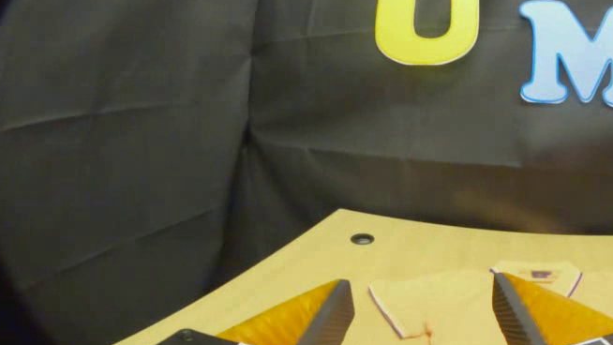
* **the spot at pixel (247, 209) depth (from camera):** 124.8 cm
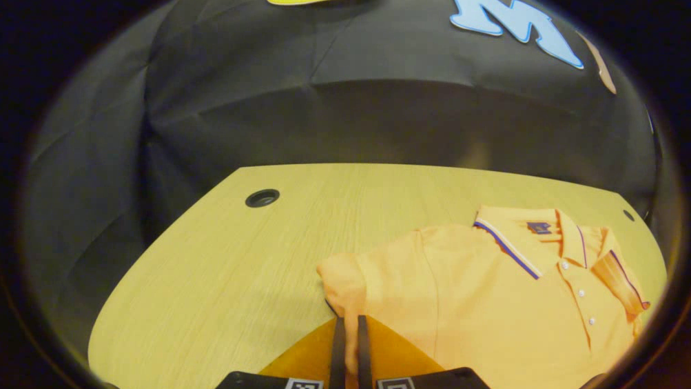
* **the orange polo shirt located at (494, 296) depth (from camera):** 13.6 cm
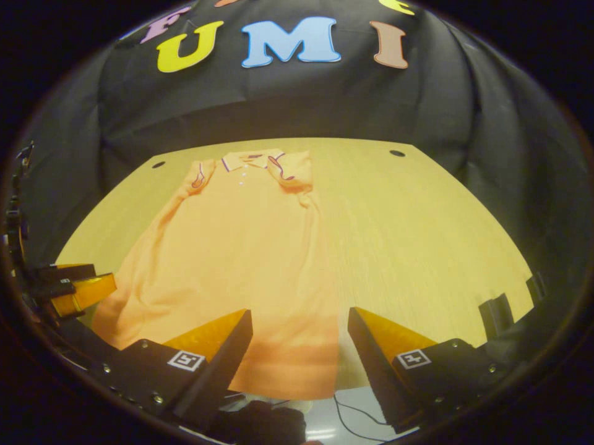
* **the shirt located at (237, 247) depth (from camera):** 27.1 cm
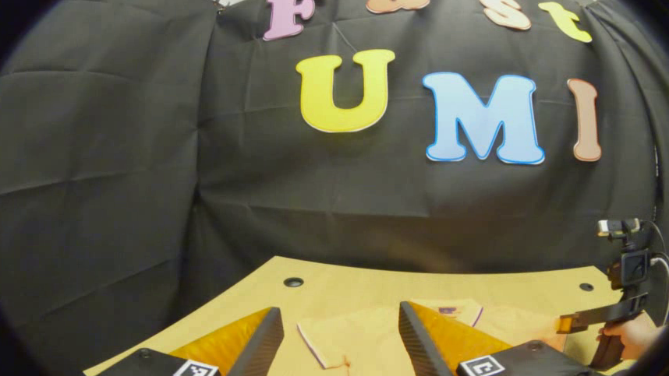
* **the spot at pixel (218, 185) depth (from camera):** 96.4 cm
